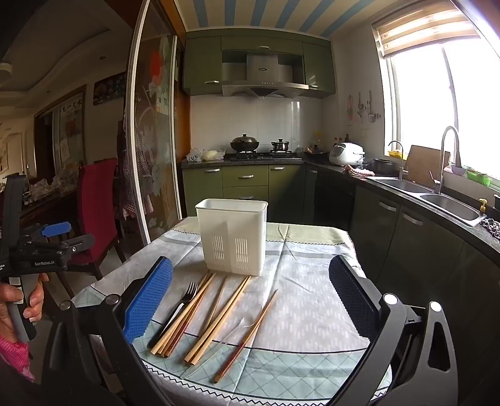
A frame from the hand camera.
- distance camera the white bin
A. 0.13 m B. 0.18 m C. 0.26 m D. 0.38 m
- D
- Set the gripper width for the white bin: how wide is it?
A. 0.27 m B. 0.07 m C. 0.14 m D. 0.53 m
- C
